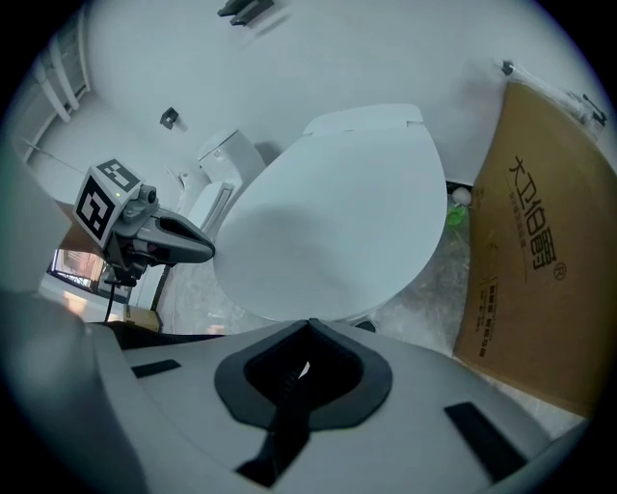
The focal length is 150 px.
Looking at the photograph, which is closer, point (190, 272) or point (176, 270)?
point (190, 272)

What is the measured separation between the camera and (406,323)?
1.637 ft

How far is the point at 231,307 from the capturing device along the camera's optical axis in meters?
0.92

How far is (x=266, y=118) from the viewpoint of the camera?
2.145 feet

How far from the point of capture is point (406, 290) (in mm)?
551

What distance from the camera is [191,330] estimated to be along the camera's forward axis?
1017 millimetres

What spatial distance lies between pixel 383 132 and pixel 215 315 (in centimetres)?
138.4

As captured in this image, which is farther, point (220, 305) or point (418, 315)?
point (220, 305)

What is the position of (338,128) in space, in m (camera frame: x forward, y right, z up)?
(0.375, 0.093, 0.375)

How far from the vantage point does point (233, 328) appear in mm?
839

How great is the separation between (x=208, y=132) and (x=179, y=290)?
1.69 meters

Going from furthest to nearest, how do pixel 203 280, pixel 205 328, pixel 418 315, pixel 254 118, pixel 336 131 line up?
pixel 203 280 > pixel 205 328 > pixel 254 118 > pixel 418 315 > pixel 336 131

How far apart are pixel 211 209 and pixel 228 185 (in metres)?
0.18

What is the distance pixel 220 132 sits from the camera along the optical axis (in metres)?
0.62

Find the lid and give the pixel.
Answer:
(337, 211)

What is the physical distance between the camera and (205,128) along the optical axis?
2.671 ft

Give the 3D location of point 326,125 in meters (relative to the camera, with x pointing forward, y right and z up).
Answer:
(0.413, 0.059, 0.423)

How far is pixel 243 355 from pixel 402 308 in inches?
26.32
